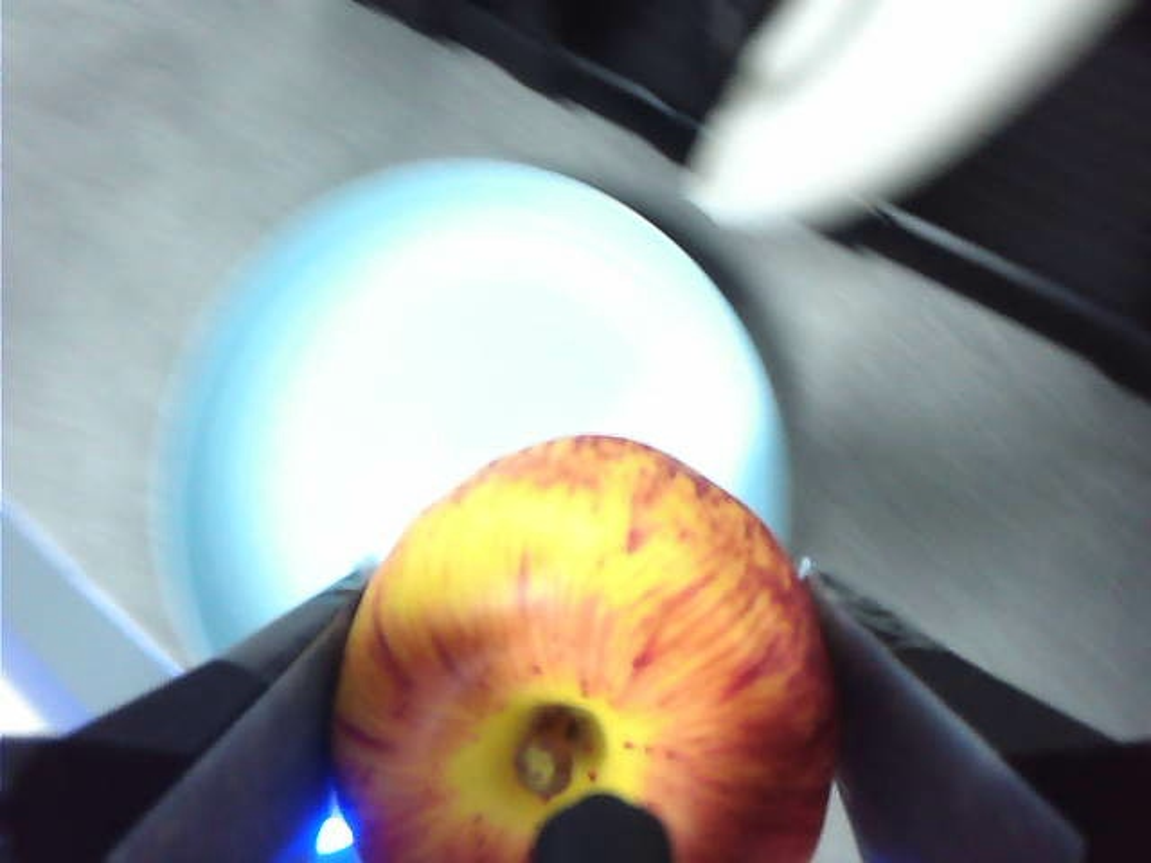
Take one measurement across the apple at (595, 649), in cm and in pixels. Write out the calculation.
Physical size ≈ 5.9 cm
Edges: (346, 649), (824, 649)
Size in the image = 824 - 346 = 478 px
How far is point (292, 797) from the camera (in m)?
0.097
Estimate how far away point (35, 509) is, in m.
0.303
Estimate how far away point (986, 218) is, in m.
0.243
